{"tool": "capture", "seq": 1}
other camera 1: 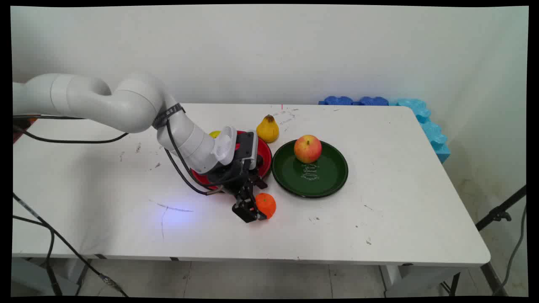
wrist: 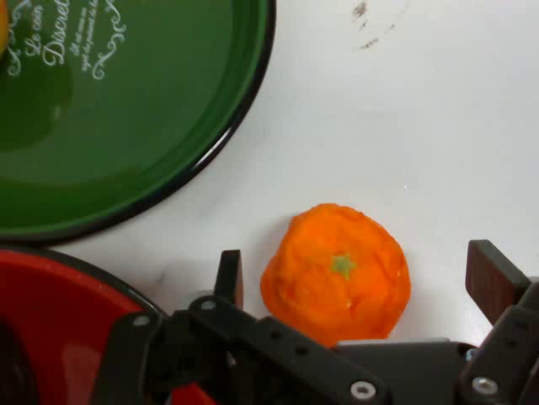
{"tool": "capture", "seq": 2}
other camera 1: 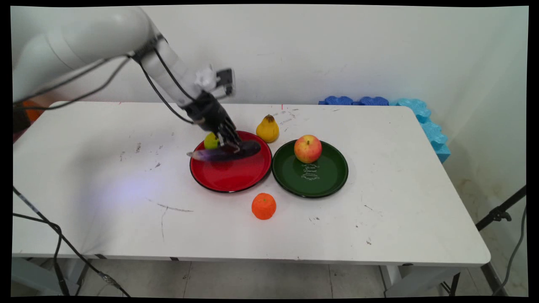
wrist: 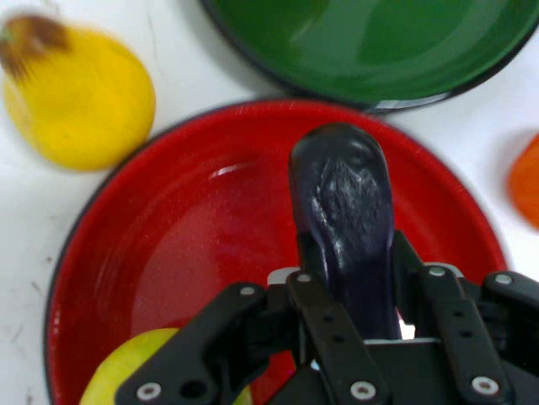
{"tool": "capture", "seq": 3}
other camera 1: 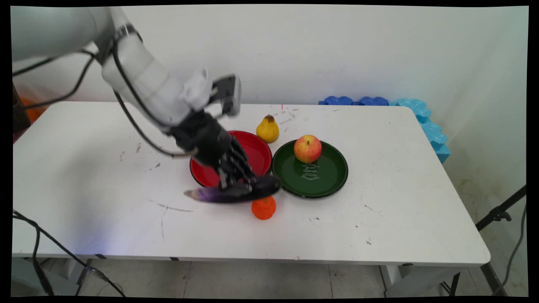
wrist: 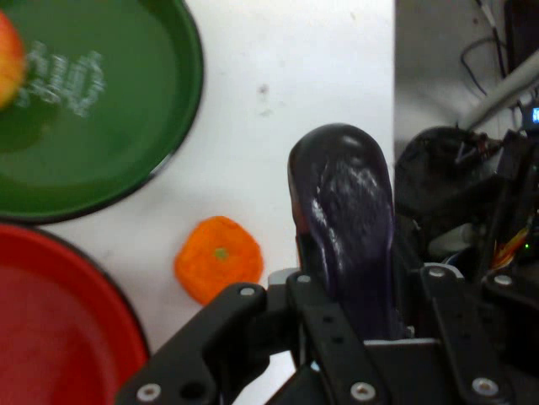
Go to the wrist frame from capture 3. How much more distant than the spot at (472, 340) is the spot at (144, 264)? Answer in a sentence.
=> From the viewpoint, the spot at (144, 264) is farther than the spot at (472, 340) by approximately 24.8 cm.
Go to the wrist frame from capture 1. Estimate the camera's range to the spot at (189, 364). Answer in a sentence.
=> The camera sees the spot at (189, 364) at a depth of 13.3 cm.
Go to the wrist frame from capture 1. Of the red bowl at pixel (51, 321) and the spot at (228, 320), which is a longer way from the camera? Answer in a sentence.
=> Of the red bowl at pixel (51, 321) and the spot at (228, 320), the one sitting further away is the red bowl at pixel (51, 321).
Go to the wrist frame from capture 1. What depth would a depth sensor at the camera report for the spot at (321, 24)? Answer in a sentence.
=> From the look of it, the spot at (321, 24) is 26.2 cm from the camera.
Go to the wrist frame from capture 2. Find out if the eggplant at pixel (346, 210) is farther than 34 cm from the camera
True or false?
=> false
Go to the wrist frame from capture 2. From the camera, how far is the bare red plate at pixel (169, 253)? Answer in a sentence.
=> The bare red plate at pixel (169, 253) lies at roughly 28.1 cm from the camera.
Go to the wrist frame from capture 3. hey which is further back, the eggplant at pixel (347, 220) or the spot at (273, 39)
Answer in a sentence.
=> Of the eggplant at pixel (347, 220) and the spot at (273, 39), the more remote from the camera is the spot at (273, 39).
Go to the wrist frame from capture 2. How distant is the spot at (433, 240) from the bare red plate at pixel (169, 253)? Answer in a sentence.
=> distance from the bare red plate at pixel (169, 253) to the spot at (433, 240) is roughly 14.7 cm
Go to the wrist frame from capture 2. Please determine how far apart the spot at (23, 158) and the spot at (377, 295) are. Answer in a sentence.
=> The straight-line distance between the spot at (23, 158) and the spot at (377, 295) is 21.3 cm.
